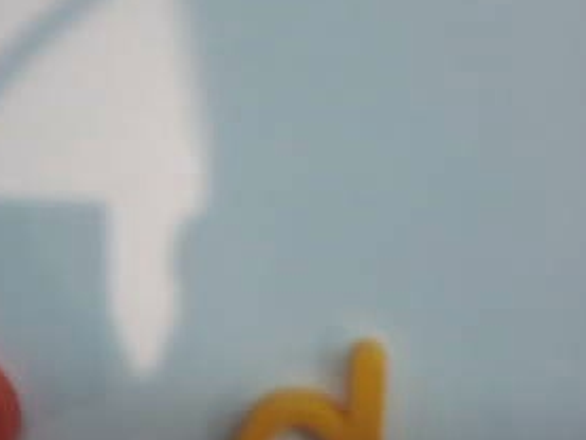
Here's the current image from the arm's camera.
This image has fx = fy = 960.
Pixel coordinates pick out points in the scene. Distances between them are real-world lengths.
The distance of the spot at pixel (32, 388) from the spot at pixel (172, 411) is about 0.9 inches.
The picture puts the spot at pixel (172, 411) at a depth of 5.9 inches.
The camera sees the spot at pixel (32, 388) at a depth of 5.9 inches.
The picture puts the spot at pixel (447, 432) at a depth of 5.9 inches.
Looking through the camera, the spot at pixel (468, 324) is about 5.7 inches away.
